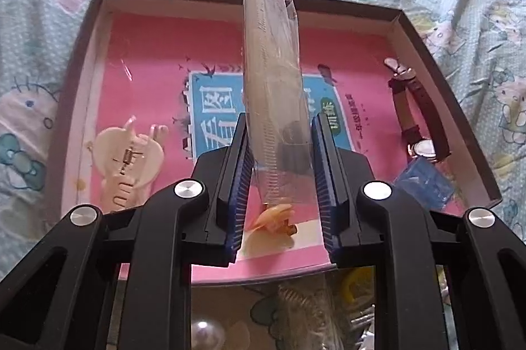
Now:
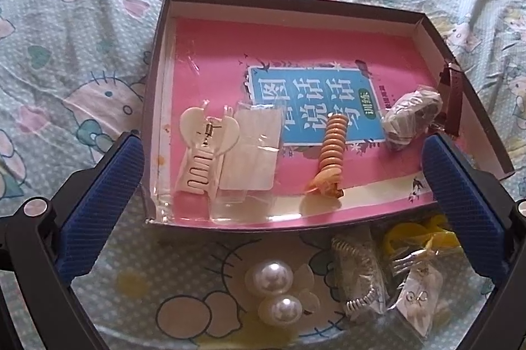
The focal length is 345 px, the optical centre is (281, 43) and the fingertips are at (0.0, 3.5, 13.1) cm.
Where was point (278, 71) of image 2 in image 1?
[225, 77]
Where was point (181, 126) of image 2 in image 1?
[98, 149]
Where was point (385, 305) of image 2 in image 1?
out of view
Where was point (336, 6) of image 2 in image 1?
[299, 0]
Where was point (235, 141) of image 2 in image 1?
[158, 170]
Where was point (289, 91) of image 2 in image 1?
[235, 102]
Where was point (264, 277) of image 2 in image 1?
[193, 335]
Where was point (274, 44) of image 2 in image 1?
[223, 44]
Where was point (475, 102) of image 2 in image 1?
[457, 112]
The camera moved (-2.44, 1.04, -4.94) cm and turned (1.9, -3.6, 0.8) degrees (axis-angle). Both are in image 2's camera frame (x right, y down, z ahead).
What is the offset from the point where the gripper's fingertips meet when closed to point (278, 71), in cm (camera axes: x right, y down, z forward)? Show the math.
In image 1: (225, 77)
Lens distortion: small
Corrected for the turn = (225, 77) rotated by (-1.9, 3.6, -0.8) degrees = (247, 89)
Shift in x = 247 − 278 = -31 px
Pixels from centre = 247 − 281 = -34 px
Depth = (focal length × move right − pixels from centre × move ahead) / shift = (345 × (-2.44) − (-34) × (-4.94)) / (-31) = (-841.8 − 167.96) / (-31) = -1009.76 / (-31) = 32.6 cm
Right of the camera = (x − centre x) × depth / focal length = (278 − 281) × 32.6 / 345 = -0.3 cm
Down from the camera = (y − centre y) × depth / focal length = (71 − 43) × 32.6 / 345 = 2.6 cm
From the fingertips = (right, down, depth) − fingertips = (-0.3, 2.6, 32.6) − (0.0, 3.5, 13.1) = (-0.3, -0.9, 19.5) cm
Is that point where the fingertips would close? no
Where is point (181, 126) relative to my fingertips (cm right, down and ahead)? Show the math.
In image 1: (98, 149)
Lens distortion: too large to triangulate
Depth by eye ≈ 20.9 cm
Right of the camera ≈ -6.3 cm
Down from the camera ≈ 5.3 cm
From the fingertips = (right, down, depth) − fingertips = (-6.3, 5.3, 20.9) − (0.0, 3.5, 13.1) = (-6.3, 1.8, 7.8) cm
Is that point where the fingertips would close? no
